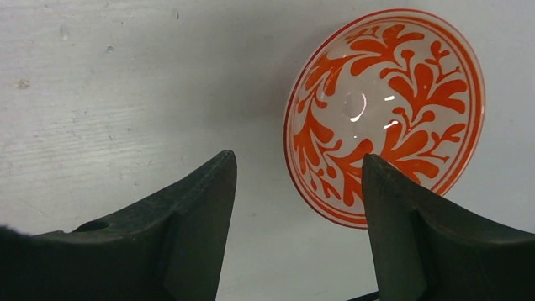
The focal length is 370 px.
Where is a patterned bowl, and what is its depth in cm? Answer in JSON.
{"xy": [385, 99], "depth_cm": 23.0}
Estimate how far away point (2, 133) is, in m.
0.181
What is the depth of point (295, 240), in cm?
25.4
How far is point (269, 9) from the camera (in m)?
0.206
